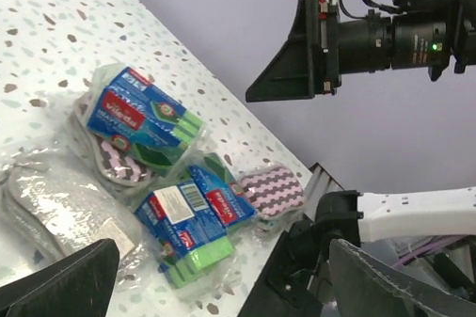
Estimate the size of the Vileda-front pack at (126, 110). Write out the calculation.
Actual size ≈ 13.0 cm
Endpoints: (92, 86), (184, 152)
Apparent size = √((184 - 92)² + (152 - 86)²) = 113 px
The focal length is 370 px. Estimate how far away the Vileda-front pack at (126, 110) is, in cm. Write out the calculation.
Depth = focal length × actual size / apparent size = 370 × 13.0 / 113 = 42.6 cm
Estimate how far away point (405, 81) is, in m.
0.711
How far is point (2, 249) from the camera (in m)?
0.376
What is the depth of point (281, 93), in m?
0.395
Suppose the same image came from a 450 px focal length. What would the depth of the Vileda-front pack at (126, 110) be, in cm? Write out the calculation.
Depth = focal length × actual size / apparent size = 450 × 13.0 / 113 = 51.8 cm
